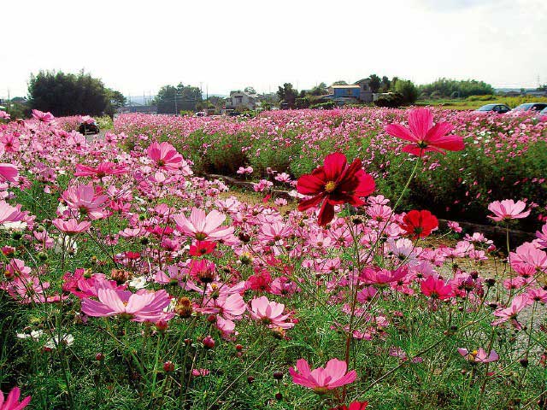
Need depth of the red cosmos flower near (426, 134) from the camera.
I'd say 0.643 m.

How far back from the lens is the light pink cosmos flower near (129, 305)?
Its depth is about 0.632 m.

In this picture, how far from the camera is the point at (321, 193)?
Maybe 0.643 m.

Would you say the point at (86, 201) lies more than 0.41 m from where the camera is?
Yep

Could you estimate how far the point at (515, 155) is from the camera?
0.936 m, roughly.

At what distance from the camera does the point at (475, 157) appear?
0.954 m from the camera.

